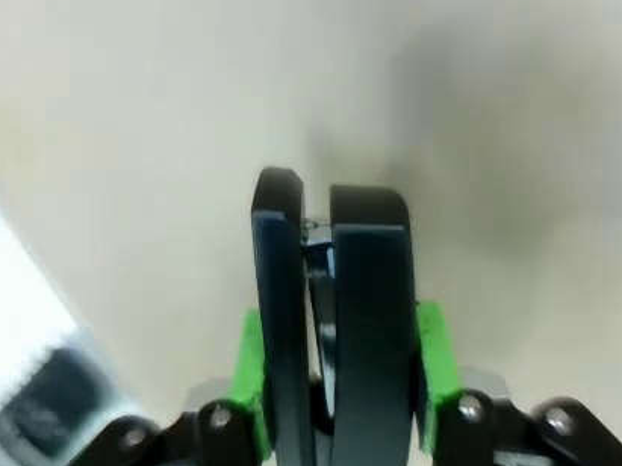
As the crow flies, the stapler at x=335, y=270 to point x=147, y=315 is 13.6 cm.
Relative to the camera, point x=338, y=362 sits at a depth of 13.3 cm.
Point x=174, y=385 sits 25.0 cm from the camera.
